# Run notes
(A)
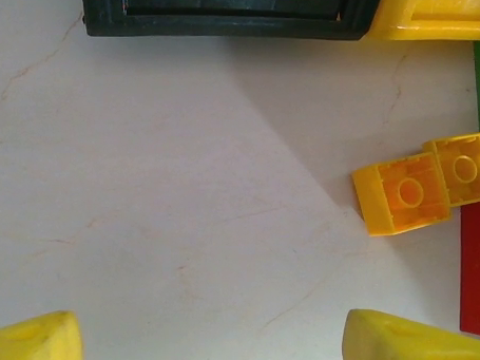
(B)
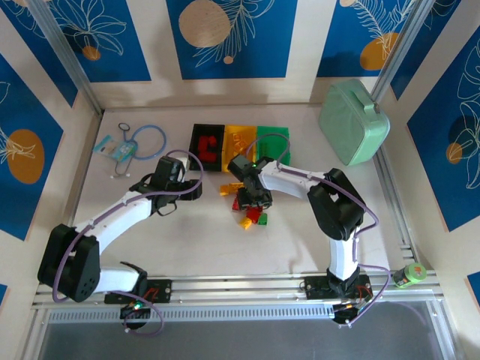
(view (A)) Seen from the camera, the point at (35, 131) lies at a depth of 16.8 centimeters.
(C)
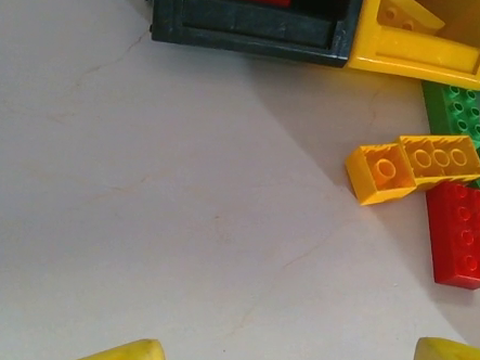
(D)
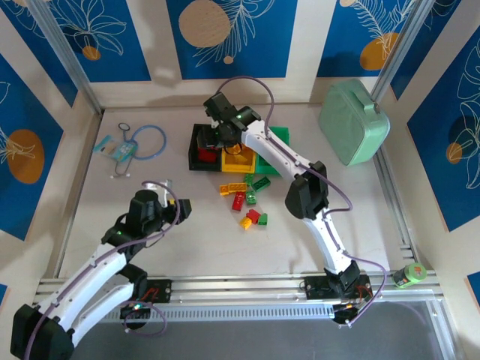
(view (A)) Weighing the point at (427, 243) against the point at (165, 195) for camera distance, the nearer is the point at (165, 195).
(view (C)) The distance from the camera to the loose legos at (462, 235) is 24.2 centimeters.
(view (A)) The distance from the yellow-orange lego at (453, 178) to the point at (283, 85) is 8.9 centimeters.
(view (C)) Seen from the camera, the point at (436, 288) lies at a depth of 24.8 centimeters.
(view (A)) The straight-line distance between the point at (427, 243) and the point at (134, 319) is 14.6 centimeters.
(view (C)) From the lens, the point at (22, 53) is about 24.0 centimeters away.
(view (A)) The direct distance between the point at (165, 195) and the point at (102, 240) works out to 3.2 centimeters.
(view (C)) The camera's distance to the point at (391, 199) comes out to 26.6 centimeters.
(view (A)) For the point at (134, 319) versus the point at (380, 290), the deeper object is the point at (380, 290).
